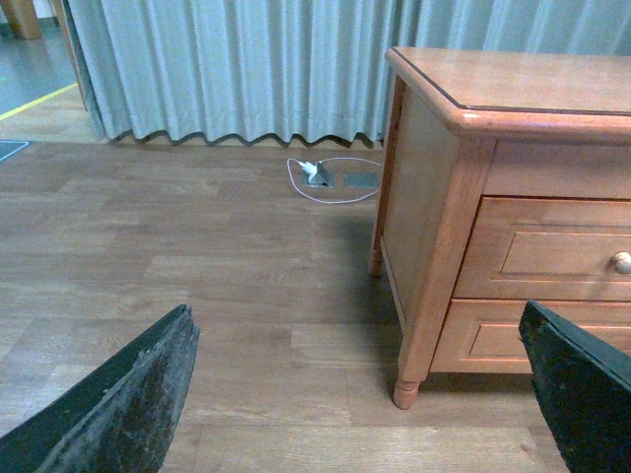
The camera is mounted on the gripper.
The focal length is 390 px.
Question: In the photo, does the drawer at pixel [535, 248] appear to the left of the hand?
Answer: No

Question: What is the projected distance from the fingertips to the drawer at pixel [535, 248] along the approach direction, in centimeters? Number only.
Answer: 32.4

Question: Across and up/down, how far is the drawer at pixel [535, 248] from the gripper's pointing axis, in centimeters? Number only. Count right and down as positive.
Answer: 25.6, 17.5

